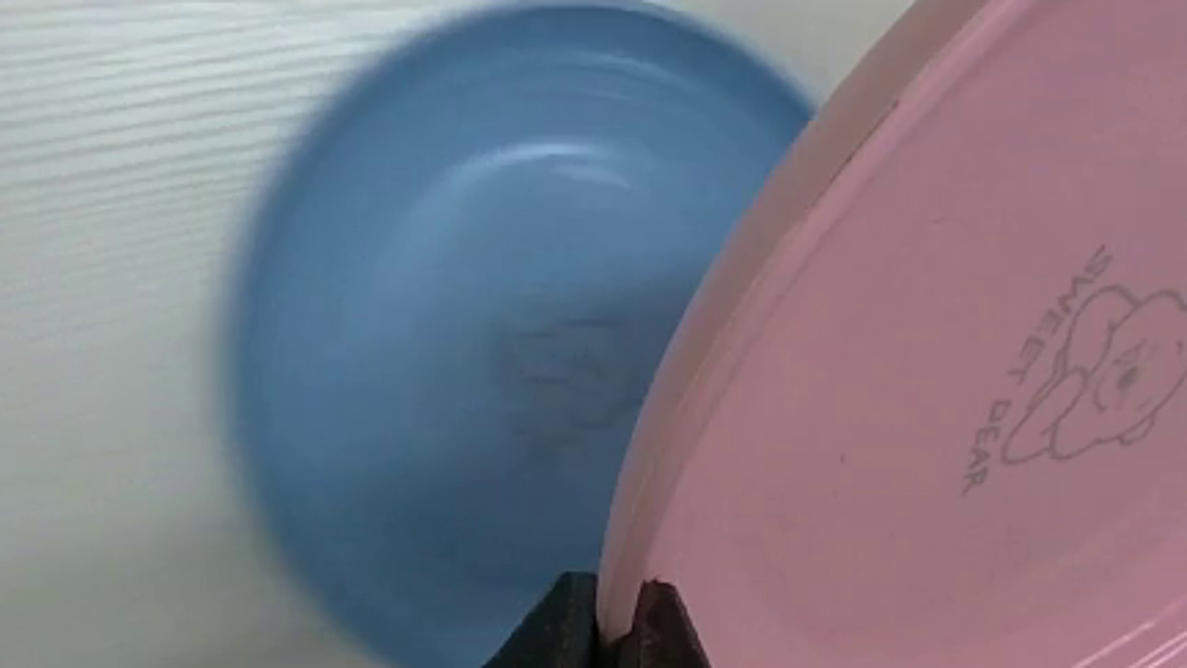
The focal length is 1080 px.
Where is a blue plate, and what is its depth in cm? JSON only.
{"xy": [495, 226], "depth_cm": 30.4}
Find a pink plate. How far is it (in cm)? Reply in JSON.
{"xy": [1130, 320], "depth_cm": 16.5}
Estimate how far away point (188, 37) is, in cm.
27.1
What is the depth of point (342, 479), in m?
0.297
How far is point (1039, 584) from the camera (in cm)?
20.5
